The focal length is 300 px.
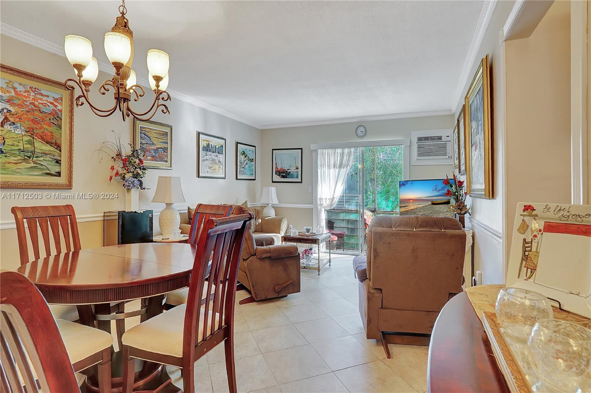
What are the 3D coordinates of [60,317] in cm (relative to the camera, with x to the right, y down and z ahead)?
(-135, 70, 175)

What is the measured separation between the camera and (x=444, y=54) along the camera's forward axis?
3201mm

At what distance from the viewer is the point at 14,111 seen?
2.70 m

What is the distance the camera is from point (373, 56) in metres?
3.24

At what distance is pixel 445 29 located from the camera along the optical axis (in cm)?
271

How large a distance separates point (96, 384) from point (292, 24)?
9.51 feet

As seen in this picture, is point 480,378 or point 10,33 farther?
point 10,33

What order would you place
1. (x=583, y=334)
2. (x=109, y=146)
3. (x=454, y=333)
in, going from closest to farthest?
1. (x=583, y=334)
2. (x=454, y=333)
3. (x=109, y=146)

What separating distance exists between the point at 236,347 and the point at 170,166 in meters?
2.90

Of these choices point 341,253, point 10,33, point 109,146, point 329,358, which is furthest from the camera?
point 341,253

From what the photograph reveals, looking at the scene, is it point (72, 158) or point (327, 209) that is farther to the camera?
point (327, 209)

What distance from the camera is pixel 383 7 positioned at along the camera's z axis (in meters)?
2.37

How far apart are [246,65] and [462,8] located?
7.02ft

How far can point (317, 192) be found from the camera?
6379mm

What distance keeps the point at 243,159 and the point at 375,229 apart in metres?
4.38

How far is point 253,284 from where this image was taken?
3303 mm

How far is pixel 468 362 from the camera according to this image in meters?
0.58

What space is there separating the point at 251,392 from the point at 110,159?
3.05 m

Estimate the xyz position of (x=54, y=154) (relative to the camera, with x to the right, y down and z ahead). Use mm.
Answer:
(-2372, -413, 3000)

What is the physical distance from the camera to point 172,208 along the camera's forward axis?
3.86m

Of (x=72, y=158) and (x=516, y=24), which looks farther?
(x=72, y=158)

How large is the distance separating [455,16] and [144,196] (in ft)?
12.8

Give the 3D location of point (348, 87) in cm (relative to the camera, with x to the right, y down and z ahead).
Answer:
(73, -151, 422)
